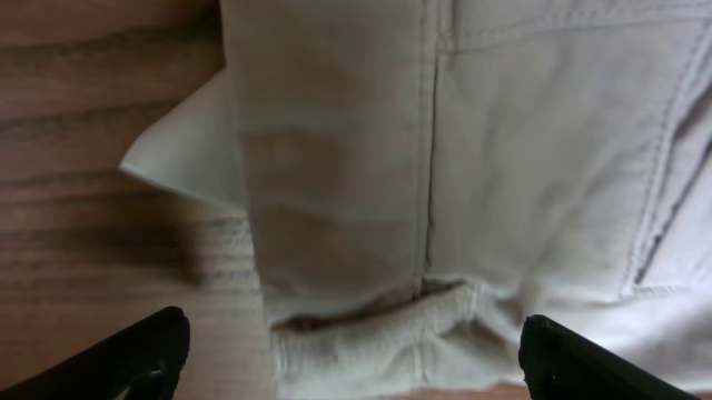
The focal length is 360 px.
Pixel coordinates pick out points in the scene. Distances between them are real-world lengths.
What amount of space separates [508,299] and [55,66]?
0.407 ft

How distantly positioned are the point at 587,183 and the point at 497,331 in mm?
49

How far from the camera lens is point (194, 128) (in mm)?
79

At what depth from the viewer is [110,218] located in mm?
92

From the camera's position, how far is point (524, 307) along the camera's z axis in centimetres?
10.3

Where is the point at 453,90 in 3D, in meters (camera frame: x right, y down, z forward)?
(0.021, -0.025, 0.080)

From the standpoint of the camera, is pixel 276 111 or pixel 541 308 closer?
pixel 276 111

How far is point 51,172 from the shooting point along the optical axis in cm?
8.6

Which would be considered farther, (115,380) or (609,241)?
(609,241)

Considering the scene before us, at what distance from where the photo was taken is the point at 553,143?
0.281ft

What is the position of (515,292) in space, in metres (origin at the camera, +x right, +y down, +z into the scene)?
(0.045, 0.026, 0.102)

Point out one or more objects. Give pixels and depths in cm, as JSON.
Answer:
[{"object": "small white tag", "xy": [184, 150], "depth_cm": 8.0}]

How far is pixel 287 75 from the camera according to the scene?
0.074 meters

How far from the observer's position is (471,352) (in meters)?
0.107

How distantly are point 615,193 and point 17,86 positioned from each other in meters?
0.140

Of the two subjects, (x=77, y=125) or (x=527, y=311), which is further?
(x=527, y=311)

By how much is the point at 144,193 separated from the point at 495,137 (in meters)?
0.087

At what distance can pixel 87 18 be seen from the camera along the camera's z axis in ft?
0.237
